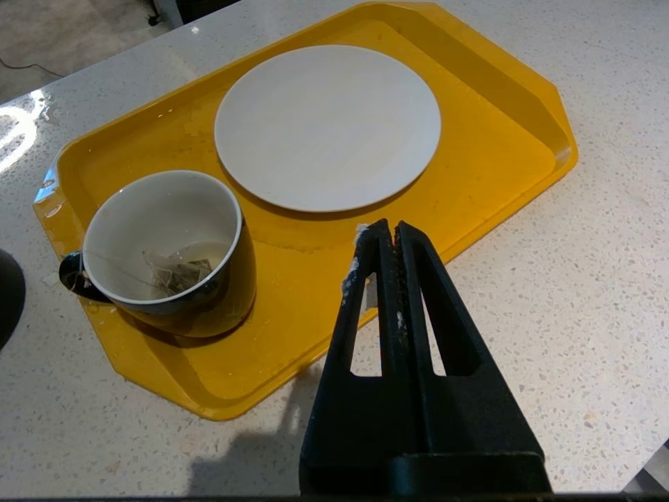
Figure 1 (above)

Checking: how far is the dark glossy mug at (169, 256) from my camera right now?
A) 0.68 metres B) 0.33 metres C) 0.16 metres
B) 0.33 metres
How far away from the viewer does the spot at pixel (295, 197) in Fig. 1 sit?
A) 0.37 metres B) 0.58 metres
A) 0.37 metres
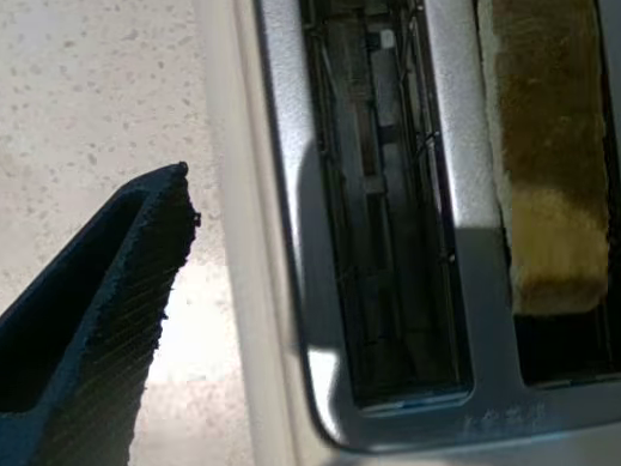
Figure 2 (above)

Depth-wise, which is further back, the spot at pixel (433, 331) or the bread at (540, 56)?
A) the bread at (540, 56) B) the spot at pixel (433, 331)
B) the spot at pixel (433, 331)
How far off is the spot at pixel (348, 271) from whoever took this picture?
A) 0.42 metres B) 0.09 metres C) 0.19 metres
C) 0.19 metres
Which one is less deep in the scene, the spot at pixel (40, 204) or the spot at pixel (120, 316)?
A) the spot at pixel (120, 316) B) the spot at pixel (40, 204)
A) the spot at pixel (120, 316)
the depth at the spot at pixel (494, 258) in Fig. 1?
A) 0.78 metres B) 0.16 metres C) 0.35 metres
C) 0.35 metres
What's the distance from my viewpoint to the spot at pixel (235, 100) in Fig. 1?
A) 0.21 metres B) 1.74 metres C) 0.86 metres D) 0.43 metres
D) 0.43 metres
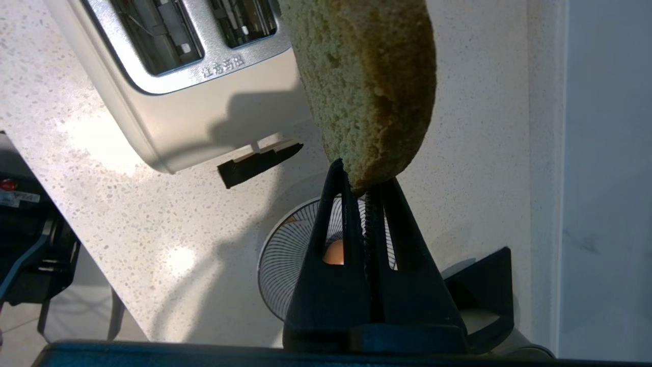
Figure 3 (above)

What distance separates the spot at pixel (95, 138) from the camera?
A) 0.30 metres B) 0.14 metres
A) 0.30 metres
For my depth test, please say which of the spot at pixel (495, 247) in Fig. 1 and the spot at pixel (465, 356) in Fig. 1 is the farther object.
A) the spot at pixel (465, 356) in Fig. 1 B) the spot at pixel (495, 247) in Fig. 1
B) the spot at pixel (495, 247) in Fig. 1
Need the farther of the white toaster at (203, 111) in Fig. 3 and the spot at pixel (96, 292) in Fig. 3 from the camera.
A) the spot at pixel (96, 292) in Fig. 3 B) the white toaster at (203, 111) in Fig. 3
A) the spot at pixel (96, 292) in Fig. 3
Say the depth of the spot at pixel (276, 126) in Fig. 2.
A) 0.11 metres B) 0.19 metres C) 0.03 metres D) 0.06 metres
B) 0.19 metres
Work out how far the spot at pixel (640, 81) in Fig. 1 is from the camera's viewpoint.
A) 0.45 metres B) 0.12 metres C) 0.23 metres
A) 0.45 metres
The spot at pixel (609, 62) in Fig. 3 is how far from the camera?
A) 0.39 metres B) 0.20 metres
A) 0.39 metres
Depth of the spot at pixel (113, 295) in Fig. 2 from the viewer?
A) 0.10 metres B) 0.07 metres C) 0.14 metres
A) 0.10 metres
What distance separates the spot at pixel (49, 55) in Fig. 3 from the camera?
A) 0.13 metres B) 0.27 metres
B) 0.27 metres
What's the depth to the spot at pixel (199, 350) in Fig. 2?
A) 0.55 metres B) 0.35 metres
B) 0.35 metres
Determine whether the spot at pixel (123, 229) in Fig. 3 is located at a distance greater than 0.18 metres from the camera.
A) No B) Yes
B) Yes
